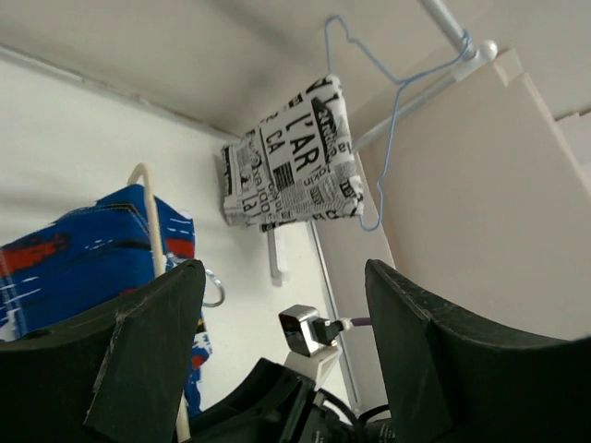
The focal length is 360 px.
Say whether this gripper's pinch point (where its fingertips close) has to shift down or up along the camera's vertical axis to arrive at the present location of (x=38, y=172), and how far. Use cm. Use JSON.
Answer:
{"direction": "up", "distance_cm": 9.2}

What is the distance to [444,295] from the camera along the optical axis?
0.82 metres

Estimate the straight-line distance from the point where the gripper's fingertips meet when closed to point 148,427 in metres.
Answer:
0.07

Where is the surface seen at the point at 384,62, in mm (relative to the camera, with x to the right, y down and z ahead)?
(187, -355, 776)

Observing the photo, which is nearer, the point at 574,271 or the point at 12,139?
the point at 12,139

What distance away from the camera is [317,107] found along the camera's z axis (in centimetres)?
62.0

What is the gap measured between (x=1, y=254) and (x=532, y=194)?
2.846ft

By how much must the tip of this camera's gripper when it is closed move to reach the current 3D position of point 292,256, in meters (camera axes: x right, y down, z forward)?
(-0.008, 0.051, 0.680)

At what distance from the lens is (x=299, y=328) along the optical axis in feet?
1.10

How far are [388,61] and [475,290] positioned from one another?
531mm

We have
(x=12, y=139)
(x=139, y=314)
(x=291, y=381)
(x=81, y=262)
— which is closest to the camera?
(x=139, y=314)

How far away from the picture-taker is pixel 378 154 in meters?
1.01

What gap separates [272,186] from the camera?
2.188ft

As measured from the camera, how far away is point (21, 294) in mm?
350

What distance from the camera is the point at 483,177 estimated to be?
810 mm

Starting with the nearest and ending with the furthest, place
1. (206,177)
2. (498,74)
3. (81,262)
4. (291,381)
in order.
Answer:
(291,381)
(81,262)
(206,177)
(498,74)

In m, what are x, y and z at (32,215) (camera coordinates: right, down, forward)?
(-0.350, -0.015, 0.471)

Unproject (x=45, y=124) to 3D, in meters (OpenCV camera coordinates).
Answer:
(-0.376, -0.153, 0.532)

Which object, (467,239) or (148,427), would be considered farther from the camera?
(467,239)

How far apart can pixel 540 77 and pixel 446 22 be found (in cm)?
65.2

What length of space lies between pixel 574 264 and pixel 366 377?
1.599ft

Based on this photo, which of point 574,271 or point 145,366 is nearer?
point 145,366

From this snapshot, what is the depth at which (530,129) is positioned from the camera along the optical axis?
0.76 meters

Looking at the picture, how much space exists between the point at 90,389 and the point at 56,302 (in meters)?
0.34

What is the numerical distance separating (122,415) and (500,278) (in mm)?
813

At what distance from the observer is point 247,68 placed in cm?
70.2

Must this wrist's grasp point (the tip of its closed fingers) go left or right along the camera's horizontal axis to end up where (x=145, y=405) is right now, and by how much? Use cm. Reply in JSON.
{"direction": "left", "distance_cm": 3.3}
